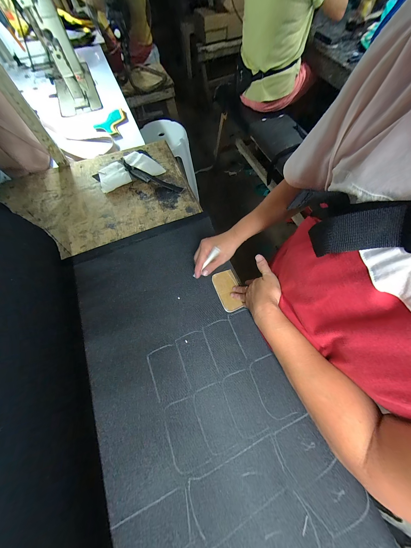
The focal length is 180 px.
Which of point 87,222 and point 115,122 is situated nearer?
point 87,222

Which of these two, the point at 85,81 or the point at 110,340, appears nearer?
the point at 110,340

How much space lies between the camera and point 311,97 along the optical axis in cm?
112.1

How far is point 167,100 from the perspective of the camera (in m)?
1.40

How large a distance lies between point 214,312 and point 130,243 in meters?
0.30

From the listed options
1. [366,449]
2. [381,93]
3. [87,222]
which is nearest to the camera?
[381,93]

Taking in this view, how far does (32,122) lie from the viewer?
1.759ft

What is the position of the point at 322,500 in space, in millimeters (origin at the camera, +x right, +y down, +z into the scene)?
(194, 376, 304)

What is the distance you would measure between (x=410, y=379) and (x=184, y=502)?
0.39 meters

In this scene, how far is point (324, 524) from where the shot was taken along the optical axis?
0.965 feet

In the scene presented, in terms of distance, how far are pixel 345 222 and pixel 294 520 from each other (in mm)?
465

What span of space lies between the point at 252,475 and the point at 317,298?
0.34 m

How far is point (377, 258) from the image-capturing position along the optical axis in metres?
0.16

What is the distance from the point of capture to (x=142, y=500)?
306 mm

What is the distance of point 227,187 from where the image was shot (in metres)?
1.59

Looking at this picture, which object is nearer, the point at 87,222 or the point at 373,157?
the point at 373,157

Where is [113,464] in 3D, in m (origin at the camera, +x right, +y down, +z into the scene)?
(-0.163, 0.339, 0.325)

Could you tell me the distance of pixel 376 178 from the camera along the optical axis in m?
0.15

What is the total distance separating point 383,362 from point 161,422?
1.210ft

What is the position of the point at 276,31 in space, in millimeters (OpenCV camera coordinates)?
(348, -1193, 898)

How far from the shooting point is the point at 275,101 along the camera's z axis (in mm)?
1051

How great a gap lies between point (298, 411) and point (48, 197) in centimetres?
87.8

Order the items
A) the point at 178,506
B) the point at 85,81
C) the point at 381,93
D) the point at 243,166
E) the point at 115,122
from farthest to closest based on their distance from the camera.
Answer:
the point at 243,166, the point at 85,81, the point at 115,122, the point at 178,506, the point at 381,93
